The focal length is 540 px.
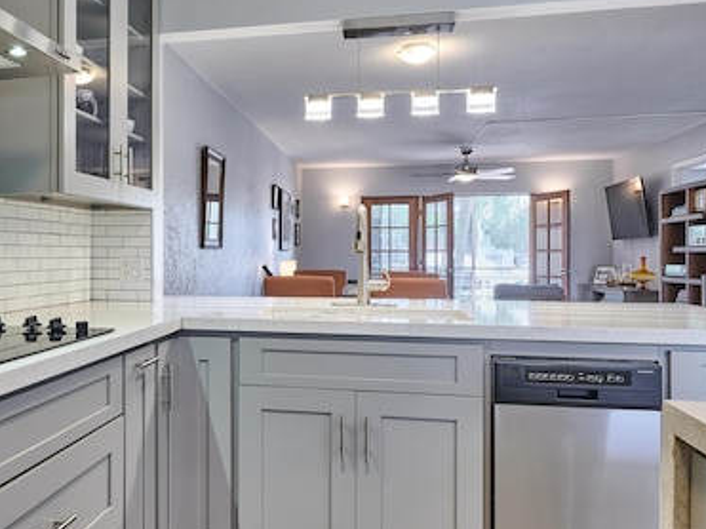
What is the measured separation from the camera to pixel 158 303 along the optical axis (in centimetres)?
235

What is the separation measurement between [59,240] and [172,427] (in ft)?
3.32

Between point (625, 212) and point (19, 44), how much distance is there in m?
6.97

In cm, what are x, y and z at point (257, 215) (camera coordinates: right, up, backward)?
(-97, 49, -542)

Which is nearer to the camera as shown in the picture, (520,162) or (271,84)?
(271,84)

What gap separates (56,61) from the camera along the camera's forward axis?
1.46 meters

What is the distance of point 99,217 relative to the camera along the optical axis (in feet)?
8.07

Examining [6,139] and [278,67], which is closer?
[6,139]

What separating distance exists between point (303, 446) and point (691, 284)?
4.99m

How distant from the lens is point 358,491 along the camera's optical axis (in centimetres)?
177

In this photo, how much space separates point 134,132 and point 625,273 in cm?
658

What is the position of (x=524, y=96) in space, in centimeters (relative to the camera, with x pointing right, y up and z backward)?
(145, 144, -466)

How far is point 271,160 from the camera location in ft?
20.1

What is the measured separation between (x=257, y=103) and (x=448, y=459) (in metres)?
3.69

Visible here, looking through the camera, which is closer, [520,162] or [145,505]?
[145,505]

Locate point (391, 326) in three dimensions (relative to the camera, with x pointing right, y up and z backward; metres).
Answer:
(0.12, -0.19, -1.73)

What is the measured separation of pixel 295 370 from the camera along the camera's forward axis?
1.79 m

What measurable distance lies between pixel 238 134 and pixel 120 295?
2.68m

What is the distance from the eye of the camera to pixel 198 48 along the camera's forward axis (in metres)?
3.36

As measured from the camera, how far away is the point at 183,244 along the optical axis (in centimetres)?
333

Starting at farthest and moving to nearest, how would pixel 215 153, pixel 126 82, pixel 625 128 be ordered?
pixel 625 128 > pixel 215 153 > pixel 126 82

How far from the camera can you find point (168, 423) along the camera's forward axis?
179cm

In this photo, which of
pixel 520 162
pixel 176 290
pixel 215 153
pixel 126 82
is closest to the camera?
pixel 126 82
